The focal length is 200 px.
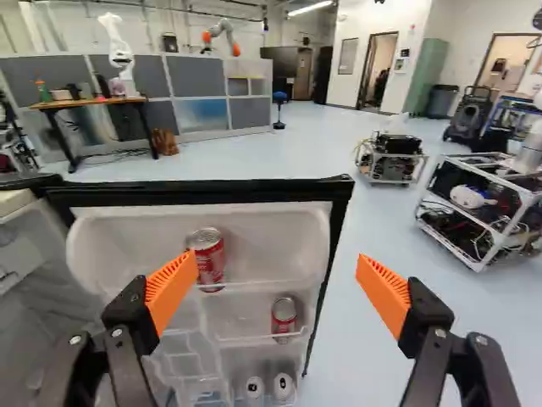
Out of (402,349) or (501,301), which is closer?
(402,349)

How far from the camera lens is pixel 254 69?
3.46 meters

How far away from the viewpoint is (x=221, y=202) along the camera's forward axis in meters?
0.32

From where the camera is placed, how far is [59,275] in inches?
15.71

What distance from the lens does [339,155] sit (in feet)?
9.84

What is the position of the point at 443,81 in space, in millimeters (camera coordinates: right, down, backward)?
(4785, -3771, -5776)

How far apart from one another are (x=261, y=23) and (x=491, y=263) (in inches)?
371.40

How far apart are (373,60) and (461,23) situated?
2.27 m

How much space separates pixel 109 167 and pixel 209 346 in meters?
2.91

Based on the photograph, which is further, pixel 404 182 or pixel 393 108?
pixel 393 108

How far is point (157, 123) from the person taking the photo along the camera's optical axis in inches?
117.60

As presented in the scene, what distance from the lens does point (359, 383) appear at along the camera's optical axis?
2.493 ft

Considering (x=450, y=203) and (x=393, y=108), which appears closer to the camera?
(x=450, y=203)

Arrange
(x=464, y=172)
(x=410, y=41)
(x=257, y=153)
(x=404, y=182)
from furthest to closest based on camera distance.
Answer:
(x=410, y=41) > (x=257, y=153) > (x=404, y=182) > (x=464, y=172)

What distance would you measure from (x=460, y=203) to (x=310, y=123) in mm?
4316

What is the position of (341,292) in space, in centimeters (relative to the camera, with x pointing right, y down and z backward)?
(33.6, 43.5, -108.8)

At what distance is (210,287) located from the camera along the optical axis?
1.096 ft

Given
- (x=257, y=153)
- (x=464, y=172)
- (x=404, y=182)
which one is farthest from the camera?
(x=257, y=153)

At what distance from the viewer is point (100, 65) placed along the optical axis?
2.37 metres

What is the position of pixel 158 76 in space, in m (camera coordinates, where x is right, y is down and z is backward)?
(-1.662, -1.854, -2.758)

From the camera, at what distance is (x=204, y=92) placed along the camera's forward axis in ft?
10.41

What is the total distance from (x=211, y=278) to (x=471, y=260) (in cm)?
152.7

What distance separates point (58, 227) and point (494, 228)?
1668 mm
